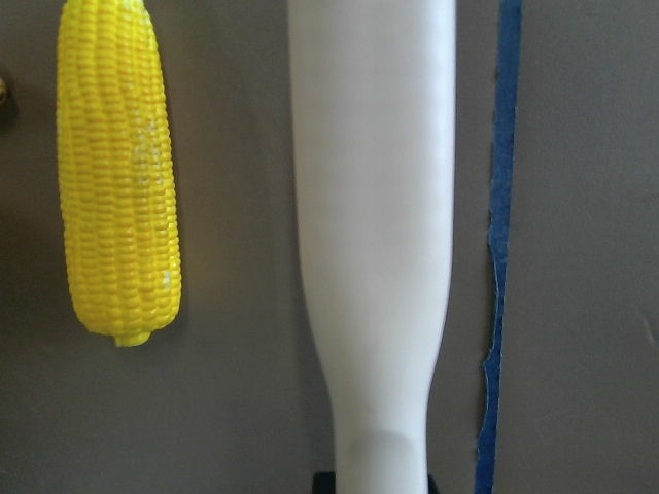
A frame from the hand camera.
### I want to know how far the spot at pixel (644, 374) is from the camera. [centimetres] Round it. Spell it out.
Twenty-five centimetres.

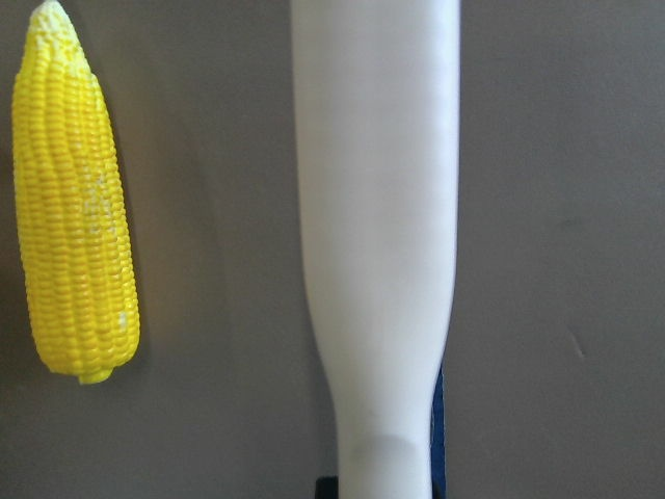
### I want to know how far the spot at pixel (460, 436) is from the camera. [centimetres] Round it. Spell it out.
Twenty-eight centimetres.

